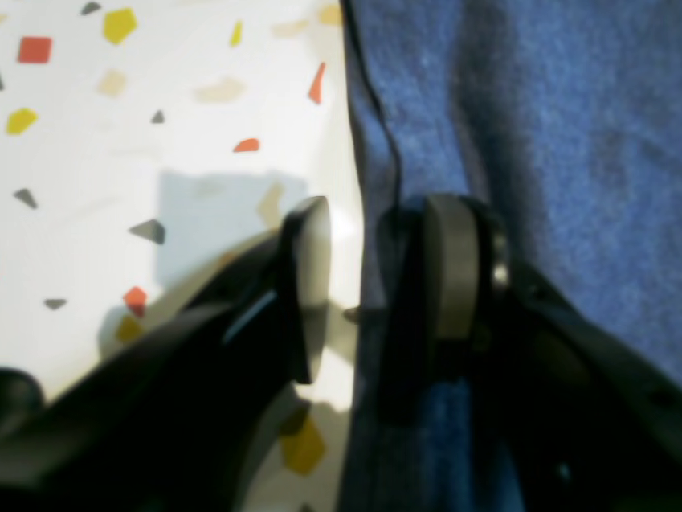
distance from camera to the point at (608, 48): 12.1cm
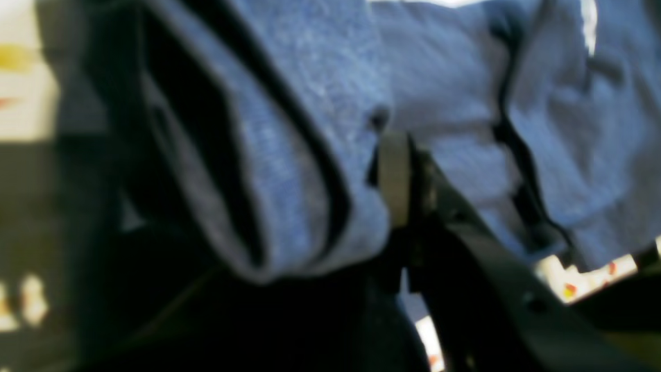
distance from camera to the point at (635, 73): 24.9cm
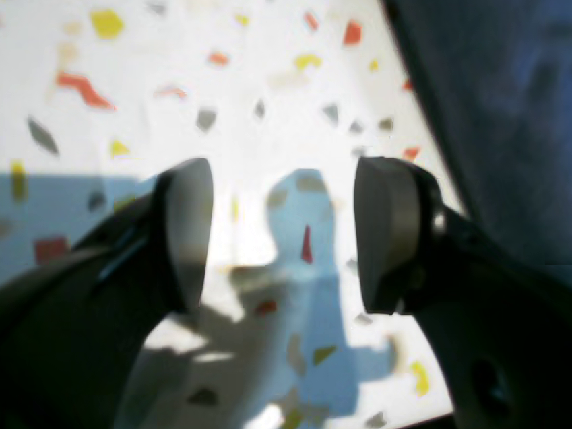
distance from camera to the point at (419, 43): 15.8cm
